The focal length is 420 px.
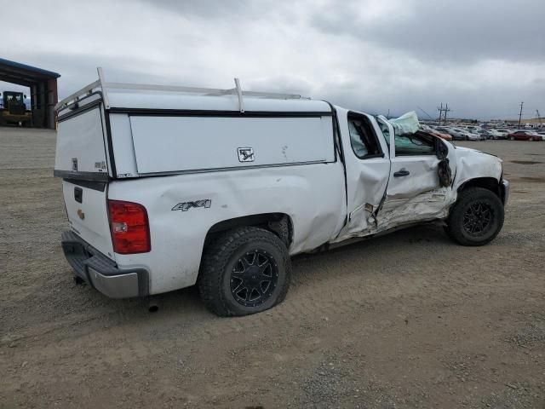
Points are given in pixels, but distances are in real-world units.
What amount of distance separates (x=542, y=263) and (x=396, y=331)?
8.89 feet

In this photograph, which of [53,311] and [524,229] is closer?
[53,311]

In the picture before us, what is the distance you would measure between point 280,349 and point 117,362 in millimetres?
1214

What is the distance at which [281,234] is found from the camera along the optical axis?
405cm

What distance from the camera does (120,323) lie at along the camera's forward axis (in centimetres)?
369

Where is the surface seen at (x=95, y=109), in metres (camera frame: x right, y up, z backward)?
(-1.33, 0.71, -3.20)

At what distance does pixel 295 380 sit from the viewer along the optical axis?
9.53 ft

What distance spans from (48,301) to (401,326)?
329 cm

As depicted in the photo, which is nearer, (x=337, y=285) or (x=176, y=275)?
(x=176, y=275)

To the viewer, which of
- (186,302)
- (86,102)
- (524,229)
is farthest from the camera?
(524,229)

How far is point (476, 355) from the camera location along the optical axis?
10.4ft

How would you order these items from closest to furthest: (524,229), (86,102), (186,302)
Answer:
(86,102) → (186,302) → (524,229)

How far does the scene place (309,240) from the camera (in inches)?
167

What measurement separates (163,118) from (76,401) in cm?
202

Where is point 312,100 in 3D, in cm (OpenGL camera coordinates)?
(40, 103, -424)

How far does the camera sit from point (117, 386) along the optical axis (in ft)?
9.34

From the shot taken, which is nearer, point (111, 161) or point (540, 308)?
point (111, 161)

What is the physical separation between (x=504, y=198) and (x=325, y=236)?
10.5 ft

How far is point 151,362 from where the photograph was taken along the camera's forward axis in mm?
3117

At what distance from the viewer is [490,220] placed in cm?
579

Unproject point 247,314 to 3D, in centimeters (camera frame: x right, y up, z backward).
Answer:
(-22, -98, -377)

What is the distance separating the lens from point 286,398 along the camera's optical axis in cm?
274

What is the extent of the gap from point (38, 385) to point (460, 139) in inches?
2176
